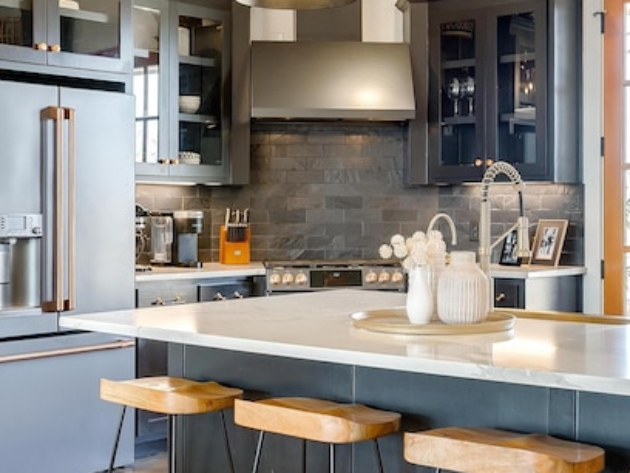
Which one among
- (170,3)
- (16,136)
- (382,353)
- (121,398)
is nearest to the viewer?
(382,353)

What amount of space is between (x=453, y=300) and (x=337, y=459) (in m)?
0.59

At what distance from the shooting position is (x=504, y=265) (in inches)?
228

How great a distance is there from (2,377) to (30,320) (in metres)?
0.26

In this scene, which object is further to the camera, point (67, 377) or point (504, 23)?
point (504, 23)

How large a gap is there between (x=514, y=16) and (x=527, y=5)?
0.31 ft

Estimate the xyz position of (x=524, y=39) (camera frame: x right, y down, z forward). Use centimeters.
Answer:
(111, -105, 567)

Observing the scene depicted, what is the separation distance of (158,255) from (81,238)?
1001 mm

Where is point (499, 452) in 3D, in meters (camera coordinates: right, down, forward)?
(0.41, 0.48, 2.41)

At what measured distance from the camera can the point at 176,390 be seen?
3.15 meters

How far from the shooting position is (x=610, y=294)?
18.7 ft

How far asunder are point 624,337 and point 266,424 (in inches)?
38.5

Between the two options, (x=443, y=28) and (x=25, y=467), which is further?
(x=443, y=28)

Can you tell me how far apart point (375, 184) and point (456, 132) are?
629 millimetres

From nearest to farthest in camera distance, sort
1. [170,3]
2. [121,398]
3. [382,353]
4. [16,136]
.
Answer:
[382,353]
[121,398]
[16,136]
[170,3]

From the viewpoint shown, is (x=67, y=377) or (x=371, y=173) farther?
(x=371, y=173)

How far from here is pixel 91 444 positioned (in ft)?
15.6

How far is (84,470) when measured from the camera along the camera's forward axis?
15.5 ft

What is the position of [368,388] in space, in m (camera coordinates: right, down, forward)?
(0.15, 0.43, 3.07)

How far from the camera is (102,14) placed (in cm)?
495

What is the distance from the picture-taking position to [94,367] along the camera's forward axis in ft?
15.7

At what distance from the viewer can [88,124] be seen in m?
4.75

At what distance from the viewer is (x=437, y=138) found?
6.01 meters
